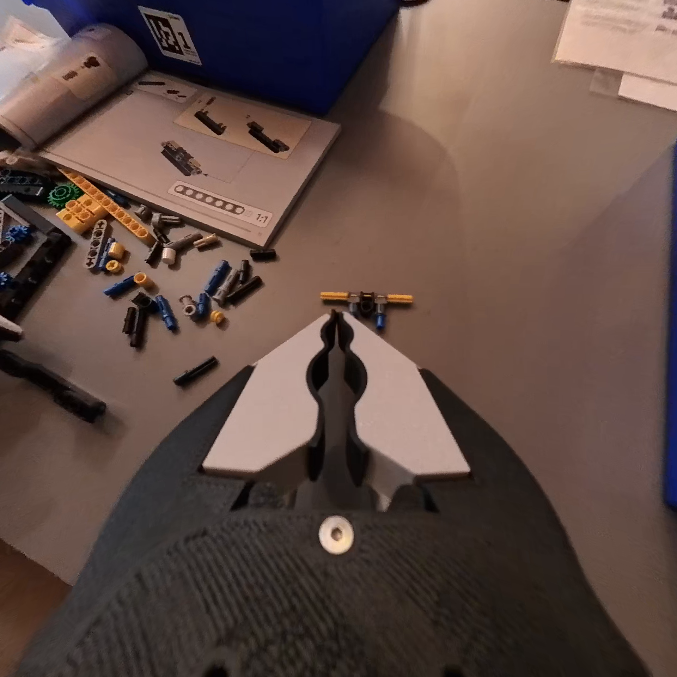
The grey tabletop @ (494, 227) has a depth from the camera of 19.3 centimeters.
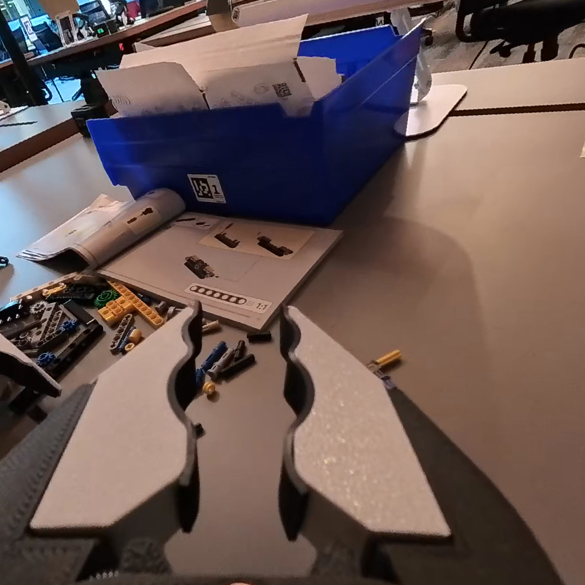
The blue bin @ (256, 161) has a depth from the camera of 34.3 centimeters.
